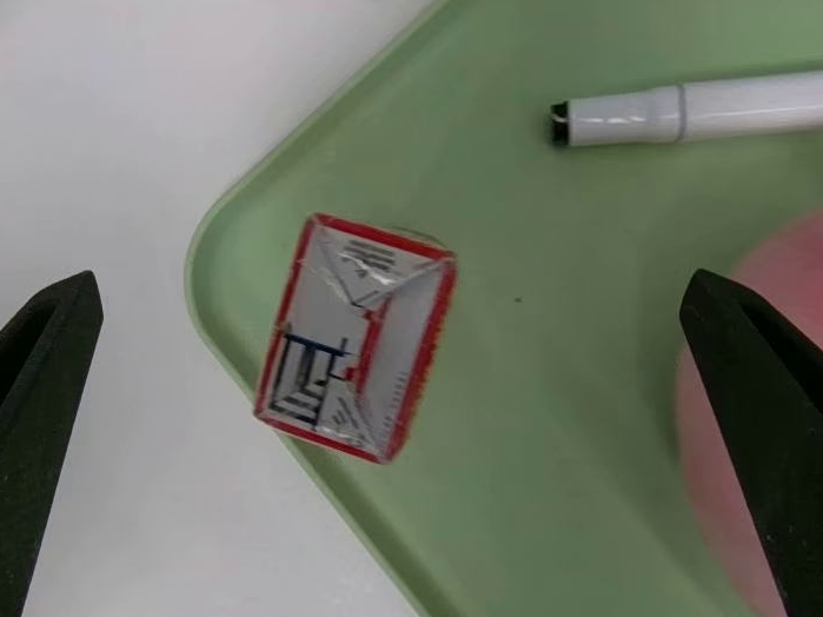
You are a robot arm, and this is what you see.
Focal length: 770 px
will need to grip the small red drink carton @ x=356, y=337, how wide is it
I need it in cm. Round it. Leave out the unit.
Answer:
3
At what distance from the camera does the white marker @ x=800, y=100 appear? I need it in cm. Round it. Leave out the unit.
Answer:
22
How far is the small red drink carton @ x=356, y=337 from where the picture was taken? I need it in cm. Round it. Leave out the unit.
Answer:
16
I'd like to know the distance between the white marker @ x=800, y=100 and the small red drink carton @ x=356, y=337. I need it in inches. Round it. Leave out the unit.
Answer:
6
